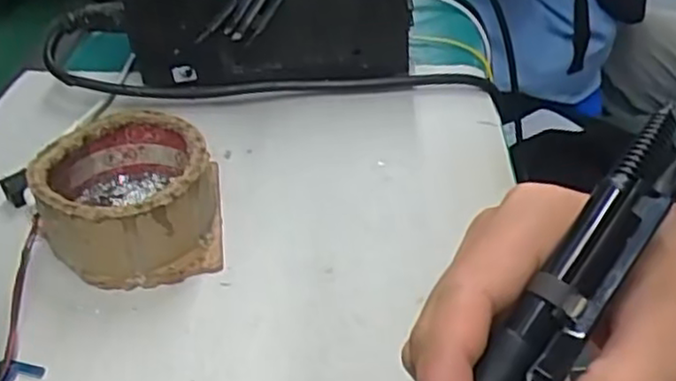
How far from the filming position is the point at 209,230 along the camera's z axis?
14.05 inches

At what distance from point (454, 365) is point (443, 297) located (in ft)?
0.068

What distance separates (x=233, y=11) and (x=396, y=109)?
0.117 meters

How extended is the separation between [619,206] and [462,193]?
0.167 m

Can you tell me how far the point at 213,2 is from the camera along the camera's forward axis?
42.9 centimetres

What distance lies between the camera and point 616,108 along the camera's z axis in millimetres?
1191

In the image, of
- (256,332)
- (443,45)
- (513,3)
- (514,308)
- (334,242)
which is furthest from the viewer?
(513,3)

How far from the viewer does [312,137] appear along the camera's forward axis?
426 mm

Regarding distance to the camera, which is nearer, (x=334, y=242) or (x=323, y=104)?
(x=334, y=242)

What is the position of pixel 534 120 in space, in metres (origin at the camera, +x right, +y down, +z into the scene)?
(0.251, -0.090, 0.889)

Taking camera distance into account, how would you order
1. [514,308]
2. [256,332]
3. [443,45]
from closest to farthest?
1. [514,308]
2. [256,332]
3. [443,45]

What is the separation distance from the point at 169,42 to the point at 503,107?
23.01 inches

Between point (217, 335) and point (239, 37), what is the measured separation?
203mm

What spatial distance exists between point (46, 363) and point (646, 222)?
0.247 m

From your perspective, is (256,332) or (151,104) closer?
(256,332)

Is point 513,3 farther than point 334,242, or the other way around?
point 513,3

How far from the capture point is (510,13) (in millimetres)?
894

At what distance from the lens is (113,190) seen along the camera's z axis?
0.384 meters

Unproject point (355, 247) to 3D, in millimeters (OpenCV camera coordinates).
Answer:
(9, 29, 352)

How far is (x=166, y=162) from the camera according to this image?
15.43 inches

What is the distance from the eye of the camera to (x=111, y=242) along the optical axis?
12.67 inches

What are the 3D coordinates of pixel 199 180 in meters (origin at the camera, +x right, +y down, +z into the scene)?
(-0.066, -0.005, 0.335)

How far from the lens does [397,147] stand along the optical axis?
413mm
